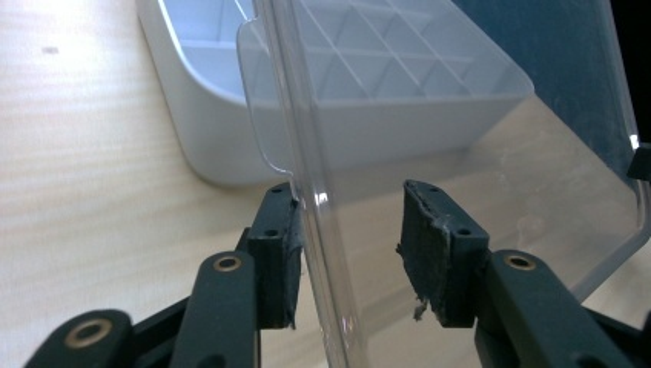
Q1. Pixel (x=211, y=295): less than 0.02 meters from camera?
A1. no

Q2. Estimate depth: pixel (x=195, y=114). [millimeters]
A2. Estimated at 175 millimeters.

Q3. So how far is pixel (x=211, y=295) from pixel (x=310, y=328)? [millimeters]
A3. About 138 millimeters apart.

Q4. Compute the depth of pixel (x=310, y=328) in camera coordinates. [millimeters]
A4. The camera is 185 millimeters from pixel (x=310, y=328).

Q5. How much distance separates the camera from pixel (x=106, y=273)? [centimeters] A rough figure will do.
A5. I'd estimate 16 centimeters.

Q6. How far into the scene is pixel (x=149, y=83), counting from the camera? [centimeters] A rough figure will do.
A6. It's about 24 centimeters away.

